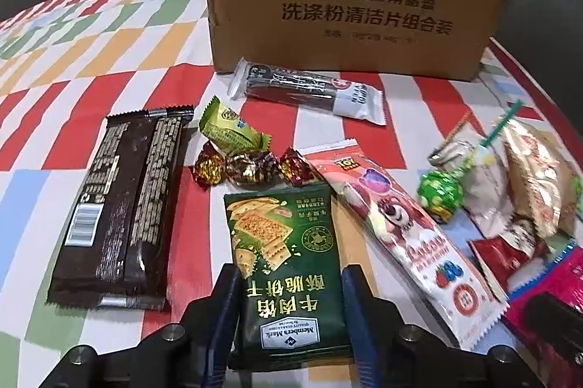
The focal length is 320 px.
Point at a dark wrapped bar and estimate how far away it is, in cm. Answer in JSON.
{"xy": [311, 90], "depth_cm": 20.3}
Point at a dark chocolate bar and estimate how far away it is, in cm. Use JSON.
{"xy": [123, 207], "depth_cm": 13.6}
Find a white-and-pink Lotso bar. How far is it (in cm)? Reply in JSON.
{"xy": [409, 233], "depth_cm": 13.6}
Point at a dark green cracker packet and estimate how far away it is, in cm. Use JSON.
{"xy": [287, 259], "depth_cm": 12.5}
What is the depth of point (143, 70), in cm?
24.4
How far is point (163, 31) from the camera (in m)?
0.298
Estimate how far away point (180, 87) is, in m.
0.225
